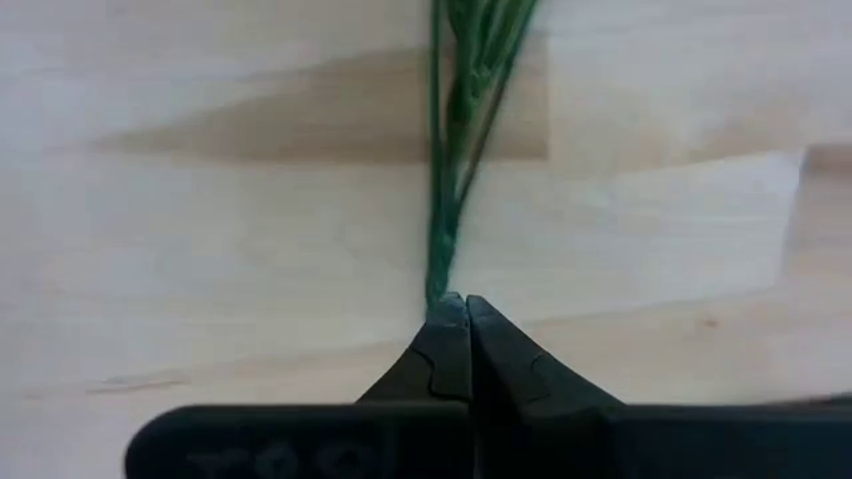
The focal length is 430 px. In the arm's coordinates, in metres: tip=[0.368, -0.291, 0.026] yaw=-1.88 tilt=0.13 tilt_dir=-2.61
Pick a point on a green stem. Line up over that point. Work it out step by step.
Green stem: pixel (439, 240)
Where the gripper would land: (456, 279)
Error right in the picture ≈ -0.005 m
Error up in the picture ≈ 0.013 m
Picture right, in the arm's axes = (cos(yaw), sin(yaw)) = (cos(-1.88), sin(-1.88)) = (-0.304, -0.953)
Picture up, in the arm's axes = (-sin(yaw), cos(yaw)) = (0.953, -0.304)
Move = error right × picture right + error up × picture up = -0.005 × (-0.304, -0.953) + 0.013 × (0.953, -0.304) = (0.014, 0.001) m
Target = tip + move = (0.368, -0.291) + (0.014, 0.001) = (0.382, -0.290) m
Length of the move = √(0.014² + 0.001²) = 0.014 m
Lined up before the move (within 0.02 m)? 0.014 < 0.02, so yes
